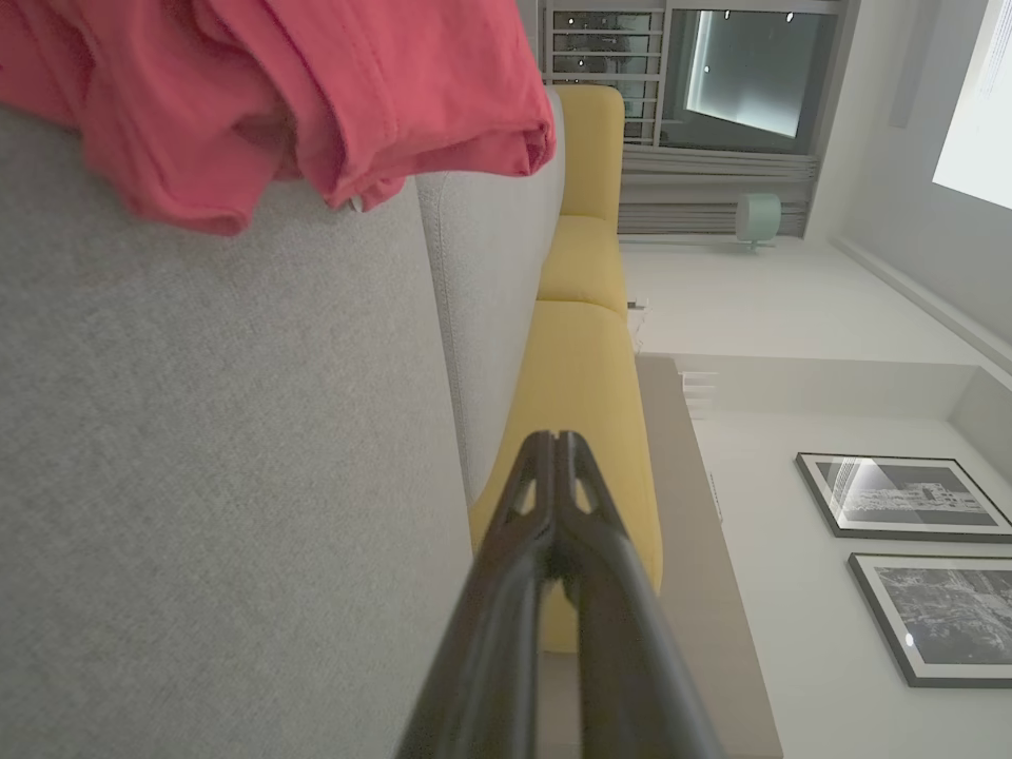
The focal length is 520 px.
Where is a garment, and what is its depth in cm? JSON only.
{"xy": [297, 96], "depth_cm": 11.7}
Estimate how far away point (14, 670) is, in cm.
11.6
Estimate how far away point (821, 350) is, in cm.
222.6
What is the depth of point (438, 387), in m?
0.452
